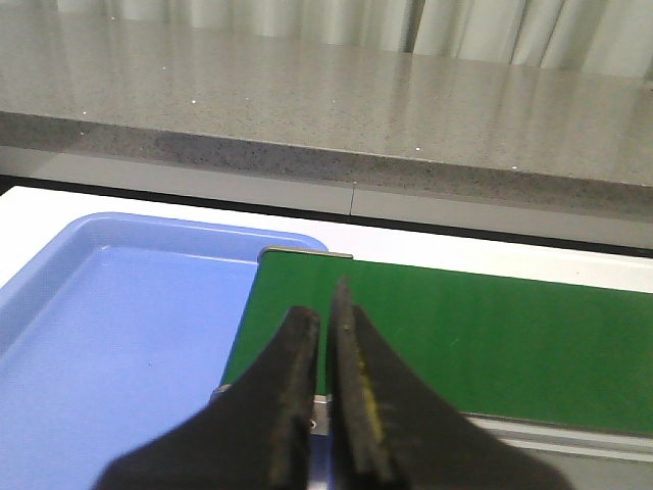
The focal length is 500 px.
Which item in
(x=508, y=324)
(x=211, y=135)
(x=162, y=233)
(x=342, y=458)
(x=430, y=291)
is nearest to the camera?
(x=342, y=458)

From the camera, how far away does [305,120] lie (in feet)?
2.107

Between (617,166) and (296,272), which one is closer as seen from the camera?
(296,272)

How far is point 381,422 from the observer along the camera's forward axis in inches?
2.65

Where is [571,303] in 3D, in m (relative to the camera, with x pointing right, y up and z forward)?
(0.194, -0.065, 0.400)

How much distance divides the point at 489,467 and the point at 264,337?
29.1 cm

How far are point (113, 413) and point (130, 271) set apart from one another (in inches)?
6.68

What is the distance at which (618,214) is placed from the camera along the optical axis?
1.914ft

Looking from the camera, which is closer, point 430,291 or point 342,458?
point 342,458

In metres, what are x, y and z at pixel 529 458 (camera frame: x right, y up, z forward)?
(0.024, -0.028, 0.060)

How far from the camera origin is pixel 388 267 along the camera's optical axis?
1.384 ft

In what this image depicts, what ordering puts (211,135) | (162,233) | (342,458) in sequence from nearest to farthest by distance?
1. (342,458)
2. (162,233)
3. (211,135)

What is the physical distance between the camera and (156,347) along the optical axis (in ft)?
1.340

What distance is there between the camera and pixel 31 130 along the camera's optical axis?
22.90 inches

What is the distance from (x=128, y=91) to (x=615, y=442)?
65.2 cm

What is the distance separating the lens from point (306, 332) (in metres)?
0.098

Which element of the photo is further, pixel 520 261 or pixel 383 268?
pixel 520 261

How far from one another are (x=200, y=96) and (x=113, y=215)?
0.239 m

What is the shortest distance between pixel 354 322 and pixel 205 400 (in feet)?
0.991

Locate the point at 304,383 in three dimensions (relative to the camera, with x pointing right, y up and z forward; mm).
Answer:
(-4, -27, 83)

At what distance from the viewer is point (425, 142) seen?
61.6 cm

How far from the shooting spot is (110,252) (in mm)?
510

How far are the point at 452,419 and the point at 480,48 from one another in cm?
111.8
